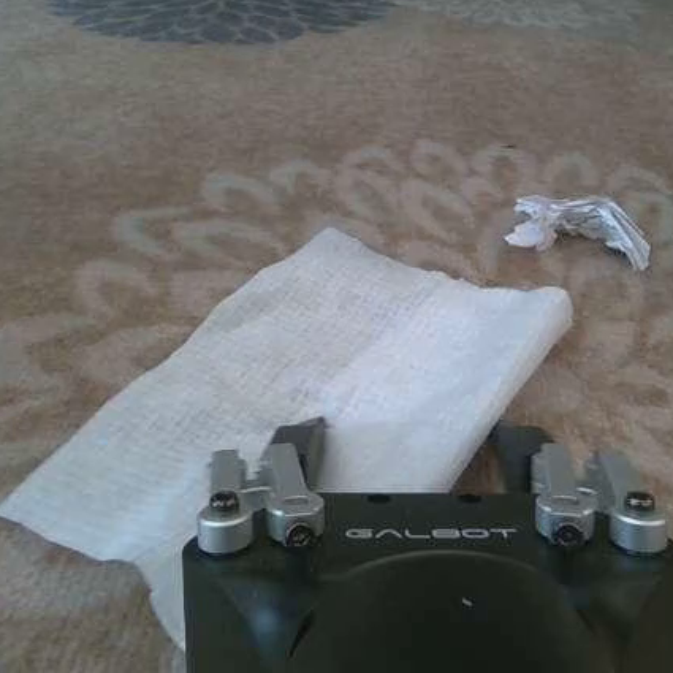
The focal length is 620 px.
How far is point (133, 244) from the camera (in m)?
0.305
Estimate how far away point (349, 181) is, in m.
0.364
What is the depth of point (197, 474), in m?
0.201
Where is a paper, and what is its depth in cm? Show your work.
Pixel: (596, 217)
Edges: (520, 213), (644, 238)
Size in pixels = sqrt((644 - 520)**2 + (238 - 213)**2) = 126 px
True size ~ 6.2 cm
Distance = focal length * true size / size in pixels = 620 * 6.2 / 126 = 30.5 cm
